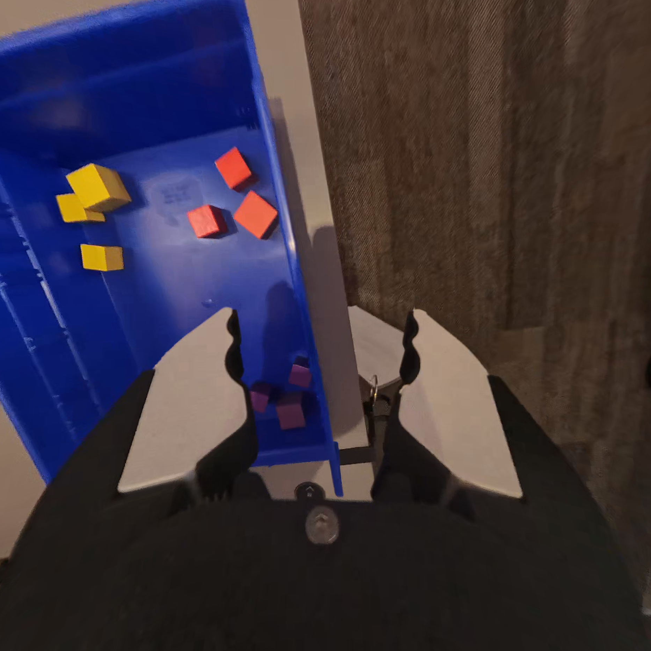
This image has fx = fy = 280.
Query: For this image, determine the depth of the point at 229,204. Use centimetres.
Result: 23.9 centimetres.
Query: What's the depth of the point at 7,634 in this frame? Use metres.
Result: 0.040 metres.
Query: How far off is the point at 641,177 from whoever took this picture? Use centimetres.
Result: 84.8 centimetres.
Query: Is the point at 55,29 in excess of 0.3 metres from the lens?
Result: No.
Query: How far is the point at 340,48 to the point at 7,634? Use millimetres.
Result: 1141 millimetres.
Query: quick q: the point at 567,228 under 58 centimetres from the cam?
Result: No.
